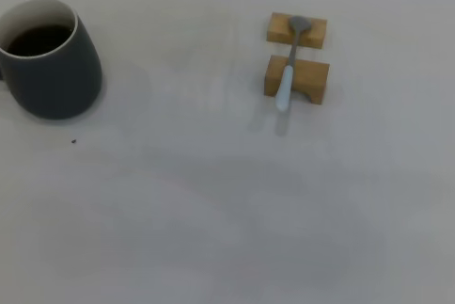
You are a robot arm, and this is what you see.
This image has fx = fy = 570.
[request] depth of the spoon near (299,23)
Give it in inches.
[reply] It's roughly 23.9in from the lens.
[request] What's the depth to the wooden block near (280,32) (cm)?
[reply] It's about 60.5cm away.
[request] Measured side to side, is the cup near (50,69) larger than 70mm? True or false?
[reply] true
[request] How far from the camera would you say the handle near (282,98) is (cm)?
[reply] Depth: 53.2cm.
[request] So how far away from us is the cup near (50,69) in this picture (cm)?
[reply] It's 51.6cm away.
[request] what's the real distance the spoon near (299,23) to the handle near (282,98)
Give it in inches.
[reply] Around 4.9in, point to point.
